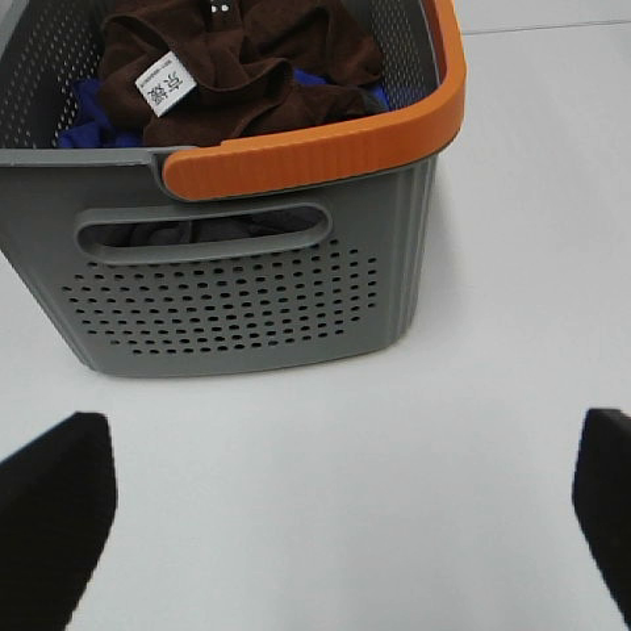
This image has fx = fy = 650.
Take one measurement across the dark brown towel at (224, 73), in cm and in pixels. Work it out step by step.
True span ≈ 22.1 cm
Edges: (99, 73), (381, 73)
Span in pixels = 381 - 99 = 282 px
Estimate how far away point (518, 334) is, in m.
0.444
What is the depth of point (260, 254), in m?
0.326
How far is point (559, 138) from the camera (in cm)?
58.3
